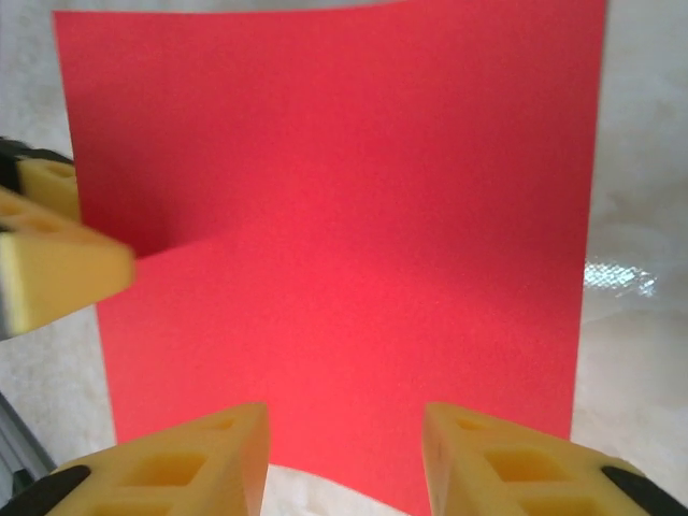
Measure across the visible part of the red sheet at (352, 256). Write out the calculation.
True size: about 16.4 cm
Edge pixels: (145, 256), (583, 256)
Size in pixels = 583 - 145 = 438 px
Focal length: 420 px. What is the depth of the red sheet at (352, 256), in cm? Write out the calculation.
Distance = focal length * true size / size in pixels = 420 * 16.4 / 438 = 15.7 cm
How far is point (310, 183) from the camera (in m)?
0.171
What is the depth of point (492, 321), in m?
0.140
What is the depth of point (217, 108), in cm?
17.1
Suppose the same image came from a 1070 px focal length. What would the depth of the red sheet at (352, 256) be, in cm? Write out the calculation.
Distance = focal length * true size / size in pixels = 1070 * 16.4 / 438 = 40.1 cm
